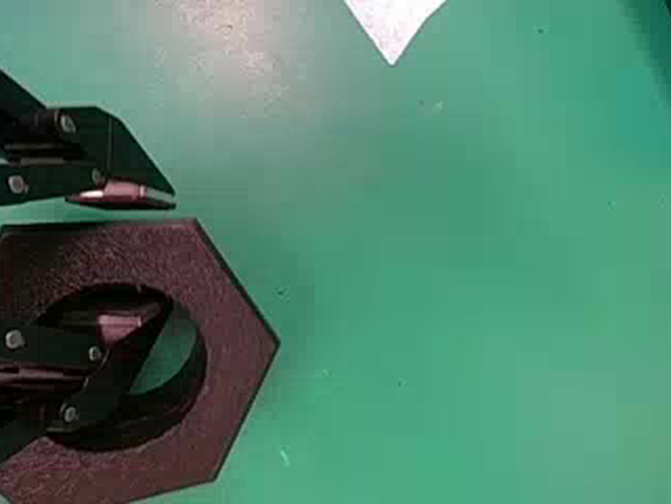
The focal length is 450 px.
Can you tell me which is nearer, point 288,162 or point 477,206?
point 288,162

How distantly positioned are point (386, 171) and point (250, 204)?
0.07 metres

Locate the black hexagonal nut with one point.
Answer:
(231, 351)

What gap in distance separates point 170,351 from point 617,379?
278 millimetres

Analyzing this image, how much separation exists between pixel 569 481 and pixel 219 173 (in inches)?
11.03

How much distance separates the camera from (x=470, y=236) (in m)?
0.24

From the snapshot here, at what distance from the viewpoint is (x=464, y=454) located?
0.25 meters

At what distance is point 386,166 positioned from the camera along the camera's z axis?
22.1 cm

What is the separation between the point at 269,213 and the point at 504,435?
0.18m

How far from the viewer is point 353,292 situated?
21.7cm

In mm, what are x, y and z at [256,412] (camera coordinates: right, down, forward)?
(-35, 72, 203)

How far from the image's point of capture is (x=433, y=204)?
231 millimetres

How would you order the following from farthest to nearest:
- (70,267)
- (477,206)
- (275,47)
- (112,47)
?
1. (477,206)
2. (275,47)
3. (112,47)
4. (70,267)

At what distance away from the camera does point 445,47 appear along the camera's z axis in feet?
0.75

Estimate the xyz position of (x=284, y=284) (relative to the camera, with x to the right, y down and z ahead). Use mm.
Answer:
(-23, 15, 205)

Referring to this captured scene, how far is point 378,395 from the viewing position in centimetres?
22.5

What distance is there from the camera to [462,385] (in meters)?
0.24
